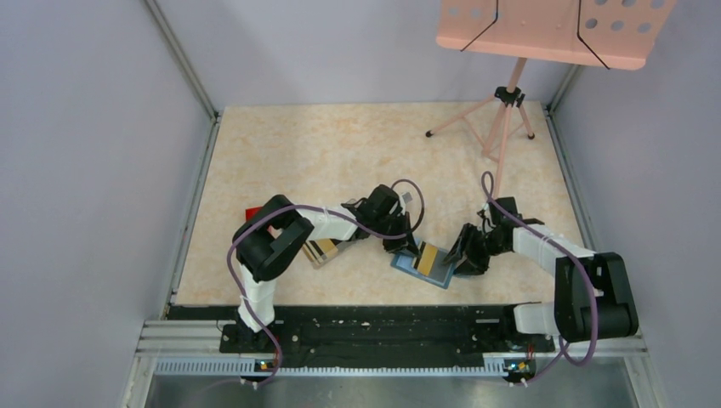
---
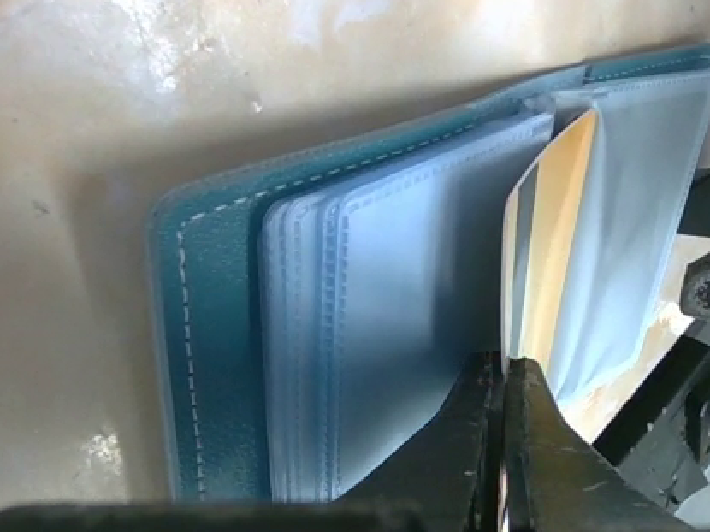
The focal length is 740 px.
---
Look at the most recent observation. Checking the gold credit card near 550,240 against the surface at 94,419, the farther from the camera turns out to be the gold credit card near 550,240.
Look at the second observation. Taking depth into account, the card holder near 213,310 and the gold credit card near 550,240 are 0.076 meters apart.
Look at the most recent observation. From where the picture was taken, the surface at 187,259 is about 0.105 meters away.
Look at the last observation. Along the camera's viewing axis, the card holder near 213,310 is 0.110 meters out.
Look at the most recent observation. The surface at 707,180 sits 0.202 meters from the camera.
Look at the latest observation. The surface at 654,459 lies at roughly 0.311 meters from the camera.
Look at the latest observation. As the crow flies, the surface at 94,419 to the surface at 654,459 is 0.268 meters.
